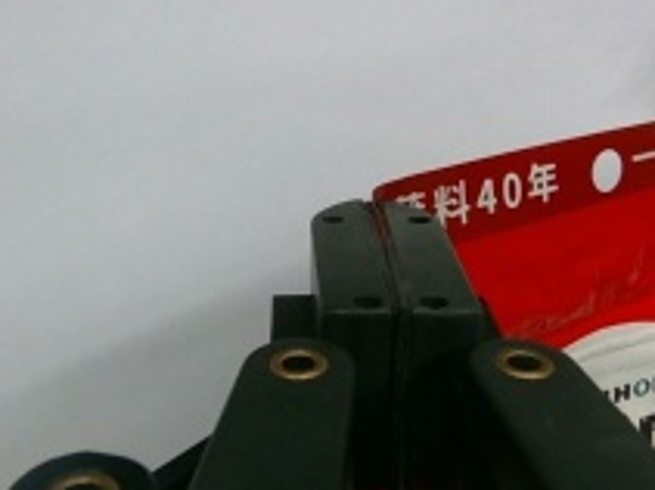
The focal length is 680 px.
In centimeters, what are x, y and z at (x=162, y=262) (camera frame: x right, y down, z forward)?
(-4.9, 0.5, 20.3)

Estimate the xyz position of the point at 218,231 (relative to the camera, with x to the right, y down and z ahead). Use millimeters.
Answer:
(-34, -4, 211)

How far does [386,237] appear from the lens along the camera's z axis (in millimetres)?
113

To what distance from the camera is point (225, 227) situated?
0.21 m

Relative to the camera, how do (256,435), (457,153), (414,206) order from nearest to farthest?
(256,435), (414,206), (457,153)

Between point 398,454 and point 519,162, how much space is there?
0.07 meters

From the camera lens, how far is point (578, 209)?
0.14 m

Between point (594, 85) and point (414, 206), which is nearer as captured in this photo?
point (414, 206)

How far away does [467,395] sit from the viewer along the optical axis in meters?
0.08

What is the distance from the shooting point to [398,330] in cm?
8.7

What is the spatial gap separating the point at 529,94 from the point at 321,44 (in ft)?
0.26

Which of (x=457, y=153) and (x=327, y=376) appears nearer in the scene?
(x=327, y=376)

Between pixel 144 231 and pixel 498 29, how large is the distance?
0.16m

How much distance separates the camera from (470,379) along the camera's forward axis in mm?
77

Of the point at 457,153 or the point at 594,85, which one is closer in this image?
the point at 457,153

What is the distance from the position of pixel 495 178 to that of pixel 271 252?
0.09m

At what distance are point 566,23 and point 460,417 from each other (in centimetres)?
24.3

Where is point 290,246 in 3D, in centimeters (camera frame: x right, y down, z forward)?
(-1.2, 0.1, 21.1)

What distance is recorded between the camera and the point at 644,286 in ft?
0.48

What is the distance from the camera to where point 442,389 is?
8.7cm

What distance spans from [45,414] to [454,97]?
17.5cm

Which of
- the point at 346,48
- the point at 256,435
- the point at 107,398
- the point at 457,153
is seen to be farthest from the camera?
the point at 346,48

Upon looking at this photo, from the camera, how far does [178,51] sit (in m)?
0.25
